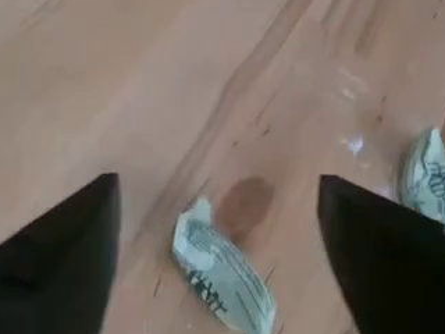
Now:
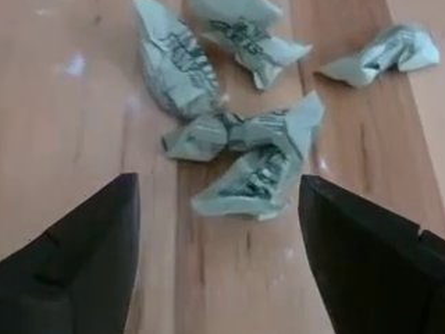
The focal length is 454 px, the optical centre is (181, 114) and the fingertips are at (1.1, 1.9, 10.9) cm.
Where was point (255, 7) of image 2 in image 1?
out of view
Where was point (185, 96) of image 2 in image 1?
[430, 214]
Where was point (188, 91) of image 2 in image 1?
[433, 211]
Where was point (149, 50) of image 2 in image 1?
[417, 166]
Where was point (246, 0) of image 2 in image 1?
out of view
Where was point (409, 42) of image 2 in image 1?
out of view
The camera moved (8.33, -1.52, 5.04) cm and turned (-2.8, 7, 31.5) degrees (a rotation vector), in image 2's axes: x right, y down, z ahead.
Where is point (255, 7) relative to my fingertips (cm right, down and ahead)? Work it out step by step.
In image 1: out of view, so can't triangulate
Estimated depth ≈ 14.8 cm
Right of the camera = (x - centre x) · depth / focal length = (255 - 181) · 14.8 / 454 = 2.4 cm
Down from the camera = (y - centre y) · depth / focal length = (7 - 114) · 14.8 / 454 = -3.5 cm
Offset = (right, down, depth) - fingertips = (2.4, -3.5, 14.8) - (1.1, 1.9, 10.9) = (1.3, -5.4, 3.9) cm
Is that point where the fingertips would close? no
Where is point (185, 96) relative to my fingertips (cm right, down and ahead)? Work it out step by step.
In image 1: (430, 214)
Lens distortion: small
Without the rotation = (430, 214) rotated by (2.8, -7, -31.5) degrees = (372, 66)
Parallax in x = 372 - 185 = 187 px
Pixels from centre = 372 - 181 = 191 px
Depth = (focal length · move right - pixels from centre · move ahead) / parallax = (454 · 8.33 - 191 · 5.04) / 187 = (3781.82 - 962.64) / 187 = 2819.18 / 187 = 15.1 cm
Right of the camera = (x - centre x) · depth / focal length = (185 - 181) · 15.1 / 454 = 0.1 cm
Down from the camera = (y - centre y) · depth / focal length = (96 - 114) · 15.1 / 454 = -0.6 cm
Offset = (right, down, depth) - fingertips = (0.1, -0.6, 15.1) - (1.1, 1.9, 10.9) = (-1.0, -2.5, 4.2) cm
Is that point where the fingertips would close? no
